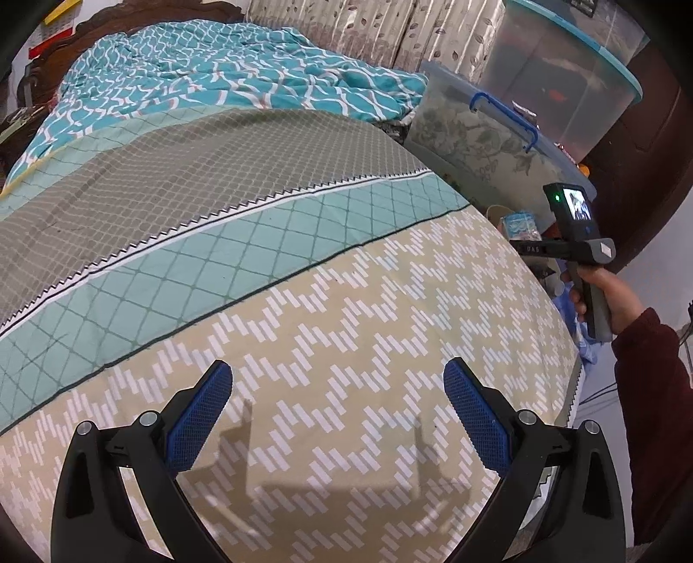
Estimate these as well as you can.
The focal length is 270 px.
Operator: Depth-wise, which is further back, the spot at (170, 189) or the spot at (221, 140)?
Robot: spot at (221, 140)
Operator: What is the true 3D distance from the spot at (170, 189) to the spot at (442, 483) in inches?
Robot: 14
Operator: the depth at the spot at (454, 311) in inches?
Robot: 9
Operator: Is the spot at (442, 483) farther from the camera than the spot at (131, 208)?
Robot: No
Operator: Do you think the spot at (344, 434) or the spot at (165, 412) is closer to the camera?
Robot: spot at (165, 412)
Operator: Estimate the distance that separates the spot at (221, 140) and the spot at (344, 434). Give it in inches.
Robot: 15
